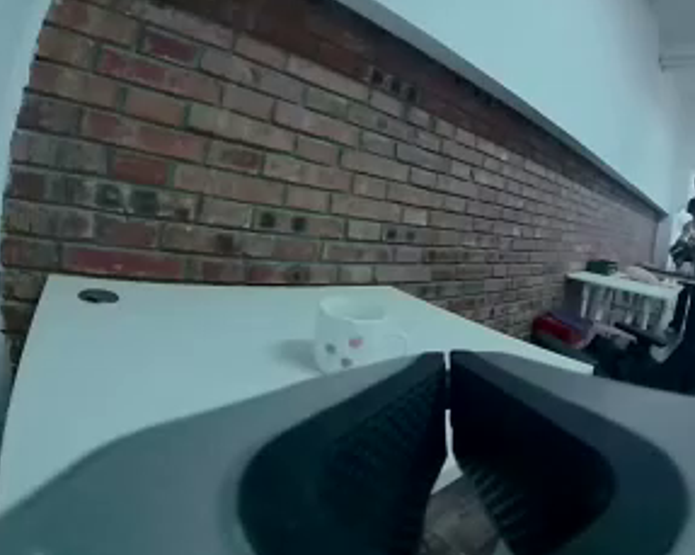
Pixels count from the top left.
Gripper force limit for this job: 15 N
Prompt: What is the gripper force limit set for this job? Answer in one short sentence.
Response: The gripper force limit is 15 N.

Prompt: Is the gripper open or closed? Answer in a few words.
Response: Closed, or very nearly so.

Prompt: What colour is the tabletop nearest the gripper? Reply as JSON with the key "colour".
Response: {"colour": "white"}

Prompt: Point 311,15 and point 417,107: how much farther off is the second one? Reply in plain English.
Response: About 24.9 cm further away.

Prompt: How big is the depth gap between point 165,296 and the cup seen at 347,338? Reply in plain English.
Response: 17.9 cm behind.

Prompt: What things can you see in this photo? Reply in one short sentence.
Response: I can see a mug on a white table, a brick wall, the gripper's dark jaws, and another table with items in the background.

